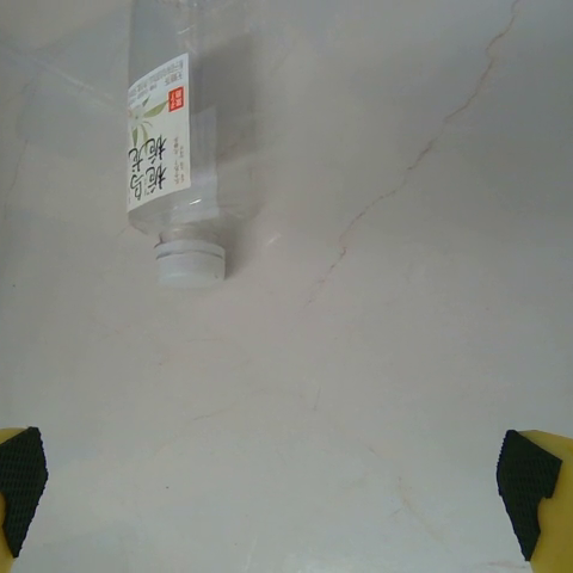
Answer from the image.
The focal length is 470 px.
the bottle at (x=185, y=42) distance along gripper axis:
23.3 cm
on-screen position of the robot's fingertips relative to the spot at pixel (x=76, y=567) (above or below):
above
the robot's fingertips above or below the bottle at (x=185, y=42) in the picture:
below
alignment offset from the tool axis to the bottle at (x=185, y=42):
left by 5.0 cm, then up by 7.7 cm
